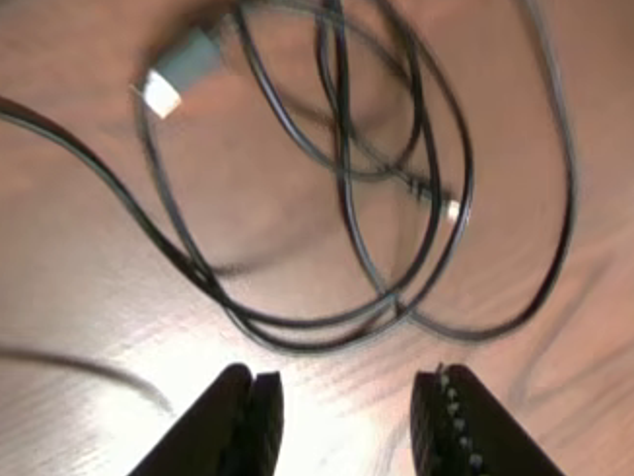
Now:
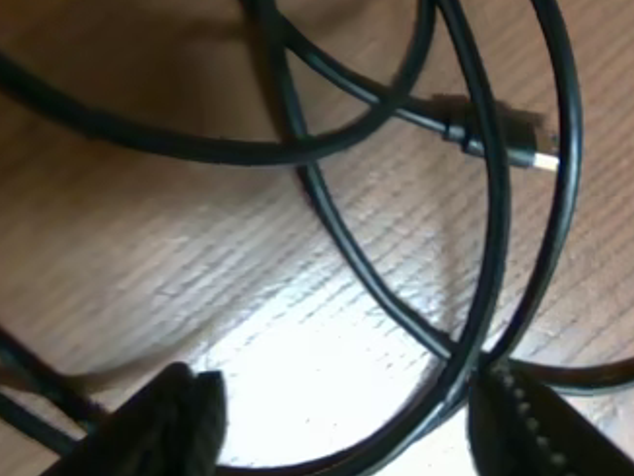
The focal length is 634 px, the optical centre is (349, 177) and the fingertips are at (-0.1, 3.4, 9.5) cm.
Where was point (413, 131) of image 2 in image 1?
[394, 188]
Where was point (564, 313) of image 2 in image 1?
[447, 297]
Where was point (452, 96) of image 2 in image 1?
[415, 174]
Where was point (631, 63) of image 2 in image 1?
[495, 182]
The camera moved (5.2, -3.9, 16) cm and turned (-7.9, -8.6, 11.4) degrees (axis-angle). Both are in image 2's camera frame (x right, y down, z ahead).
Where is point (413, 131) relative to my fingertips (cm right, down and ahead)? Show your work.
Match in image 1: (394, 188)
Lens distortion: small
Corrected for the turn = (394, 188) rotated by (7.9, 8.6, -11.4) degrees = (484, 81)
Parallax in x = 484 - 413 = 71 px
Pixels from centre = 484 - 349 = 135 px
Depth = (focal length * move right - pixels from centre * move ahead) / parallax = (634 * 5.2 - 135 * 16) / 71 = (3296.8 - 2160) / 71 = 1136.8 / 71 = 16.0 cm
Right of the camera = (x - centre x) * depth / focal length = (413 - 349) * 16.0 / 634 = 1.6 cm
Down from the camera = (y - centre y) * depth / focal length = (131 - 177) * 16.0 / 634 = -1.2 cm
Offset = (right, down, depth) - fingertips = (1.6, -1.2, 16.0) - (-0.1, 3.4, 9.5) = (1.7, -4.6, 6.5) cm
If I closed now, would that point be between the fingertips? no
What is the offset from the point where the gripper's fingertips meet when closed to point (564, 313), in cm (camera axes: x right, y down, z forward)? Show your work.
Match in image 1: (447, 297)
Lens distortion: small
Corrected for the turn = (447, 297) rotated by (7.9, 8.6, -11.4) degrees = (559, 180)
Parallax in y = 180 - 313 = -133 px
Pixels from centre = 180 - 177 = 3 px
Depth = (focal length * move down - pixels from centre * move ahead) / parallax = (634 * (-3.9) - 3 * 16) / (-133) = (-2472.6 - 48) / (-133) = -2520.6 / (-133) = 19.0 cm
Right of the camera = (x - centre x) * depth / focal length = (564 - 349) * 19.0 / 634 = 6.4 cm
Down from the camera = (y - centre y) * depth / focal length = (313 - 177) * 19.0 / 634 = 4.1 cm
Offset = (right, down, depth) - fingertips = (6.4, 4.1, 19.0) - (-0.1, 3.4, 9.5) = (6.5, 0.7, 9.5) cm
If I closed now, would that point be between the fingertips? no
